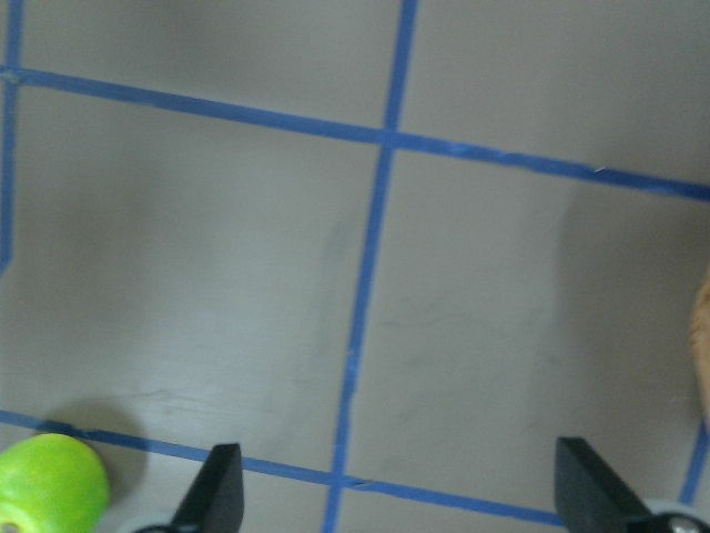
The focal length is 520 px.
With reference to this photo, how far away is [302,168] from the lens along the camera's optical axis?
1.064 feet

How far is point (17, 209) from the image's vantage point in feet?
1.116

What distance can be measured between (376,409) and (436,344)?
6.1cm

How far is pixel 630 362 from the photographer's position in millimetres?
334

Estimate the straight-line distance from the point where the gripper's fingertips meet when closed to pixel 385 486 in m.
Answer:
0.222

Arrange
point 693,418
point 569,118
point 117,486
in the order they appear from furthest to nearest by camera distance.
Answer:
point 117,486 → point 693,418 → point 569,118

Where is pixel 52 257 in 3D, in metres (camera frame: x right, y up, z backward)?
(-0.204, 0.006, -0.345)

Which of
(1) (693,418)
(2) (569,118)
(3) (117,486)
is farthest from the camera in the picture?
(3) (117,486)

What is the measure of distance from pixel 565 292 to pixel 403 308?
10.3cm

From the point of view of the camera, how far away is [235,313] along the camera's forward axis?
34.4 cm

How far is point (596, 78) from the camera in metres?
0.305

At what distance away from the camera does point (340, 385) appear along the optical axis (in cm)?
34.8

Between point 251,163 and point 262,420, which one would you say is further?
point 262,420

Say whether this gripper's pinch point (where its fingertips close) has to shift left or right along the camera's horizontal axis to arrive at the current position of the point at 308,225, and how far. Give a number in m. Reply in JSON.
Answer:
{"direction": "left", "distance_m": 0.043}

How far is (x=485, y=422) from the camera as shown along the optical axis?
0.347m

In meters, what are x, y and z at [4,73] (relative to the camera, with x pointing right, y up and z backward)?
(-0.223, 0.122, -0.324)

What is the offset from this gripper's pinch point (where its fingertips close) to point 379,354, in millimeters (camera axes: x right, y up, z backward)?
(3, -1, -183)

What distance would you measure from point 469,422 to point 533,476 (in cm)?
5.9

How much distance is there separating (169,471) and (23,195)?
21.3 centimetres

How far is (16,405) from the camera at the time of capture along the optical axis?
0.369 metres

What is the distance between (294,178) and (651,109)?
0.219 metres

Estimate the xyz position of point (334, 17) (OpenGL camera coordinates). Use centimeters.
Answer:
(-1.4, 14.9, -30.7)

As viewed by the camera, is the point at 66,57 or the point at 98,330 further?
the point at 98,330

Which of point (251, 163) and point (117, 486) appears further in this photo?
point (117, 486)

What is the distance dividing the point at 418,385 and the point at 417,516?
0.098 m

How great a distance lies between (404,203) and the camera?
1.064ft

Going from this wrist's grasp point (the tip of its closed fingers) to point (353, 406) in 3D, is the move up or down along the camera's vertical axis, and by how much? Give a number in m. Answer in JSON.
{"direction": "down", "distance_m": 0.038}
